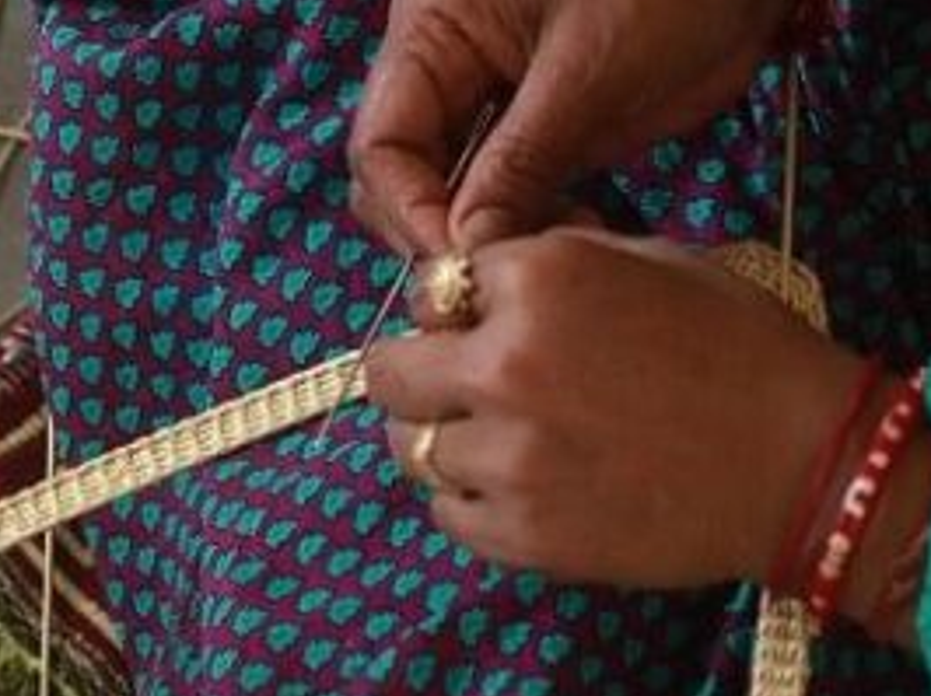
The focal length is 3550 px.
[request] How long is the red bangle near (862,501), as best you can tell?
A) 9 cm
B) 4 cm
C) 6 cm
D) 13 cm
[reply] C)
